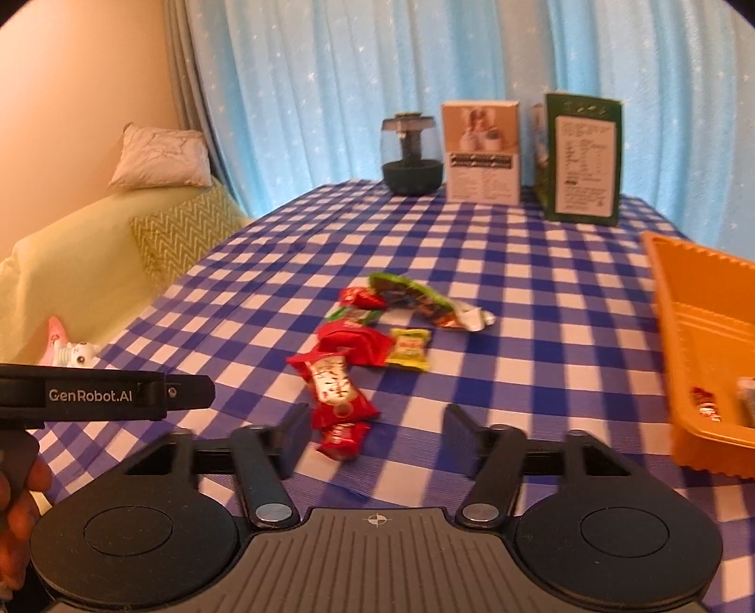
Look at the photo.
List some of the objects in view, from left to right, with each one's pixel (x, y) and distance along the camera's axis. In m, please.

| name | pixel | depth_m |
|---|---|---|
| white pillow | [151, 157] | 1.071 |
| green zigzag pillow | [171, 241] | 1.075 |
| red candy packet | [338, 400] | 0.221 |
| small red candy | [342, 442] | 0.198 |
| green snack wrapper | [363, 317] | 0.311 |
| small red candy | [366, 298] | 0.334 |
| red candy packet | [367, 346] | 0.270 |
| green snack wrapper | [398, 291] | 0.312 |
| yellow candy packet | [409, 350] | 0.269 |
| brown and white box | [482, 141] | 0.518 |
| green box | [579, 146] | 0.399 |

